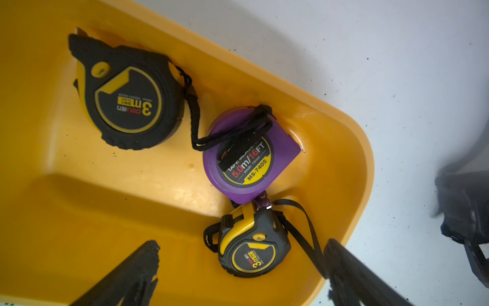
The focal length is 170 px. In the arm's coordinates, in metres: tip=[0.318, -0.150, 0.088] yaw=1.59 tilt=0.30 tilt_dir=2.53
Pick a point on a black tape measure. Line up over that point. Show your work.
Black tape measure: pixel (252, 247)
Spot straight below the gripper: (231, 201)
Error right in the picture ~ 0.015 m
Error up in the picture ~ -0.036 m
Picture right, in the arm's axes = (cos(yaw), sin(yaw)) = (cos(1.59), sin(1.59)) = (-0.019, 1.000)
Picture up, in the arm's axes = (-sin(yaw), cos(yaw)) = (-1.000, -0.019)
Move = error right * picture right + error up * picture up = 0.015 * (-0.019, 1.000) + (-0.036) * (-1.000, -0.019) = (0.036, 0.016) m
Target = tip + move = (0.318, -0.150) + (0.036, 0.016) = (0.354, -0.134) m
Distance to move = sqrt(0.036**2 + 0.016**2) = 0.039 m
Lined up already (within 0.02 m)? 0.039 >= 0.02, so no
